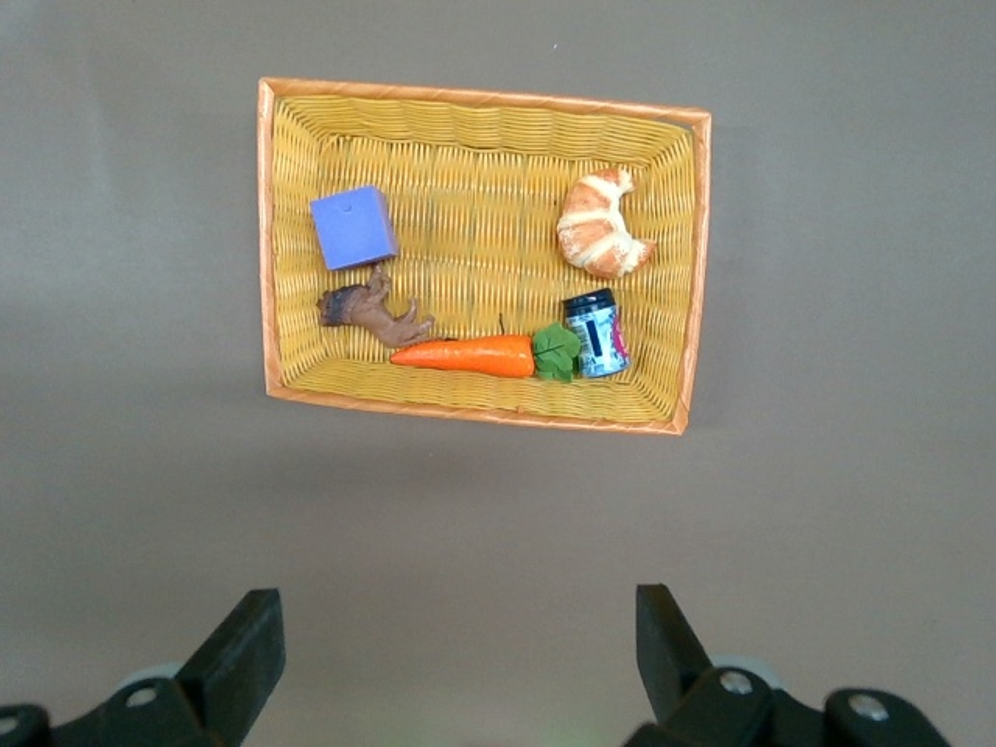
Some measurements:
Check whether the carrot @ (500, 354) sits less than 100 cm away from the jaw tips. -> Yes
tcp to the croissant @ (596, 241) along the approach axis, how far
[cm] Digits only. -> 40.4
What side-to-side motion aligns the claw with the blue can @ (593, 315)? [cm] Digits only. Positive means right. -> +10.0
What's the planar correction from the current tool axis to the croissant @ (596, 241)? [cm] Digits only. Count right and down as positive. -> [+10.1, -13.6]
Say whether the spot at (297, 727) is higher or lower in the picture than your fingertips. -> Lower
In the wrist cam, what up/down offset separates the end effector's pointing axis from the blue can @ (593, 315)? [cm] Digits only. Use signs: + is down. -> -7.0
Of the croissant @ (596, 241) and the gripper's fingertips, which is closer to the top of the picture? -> The croissant @ (596, 241)
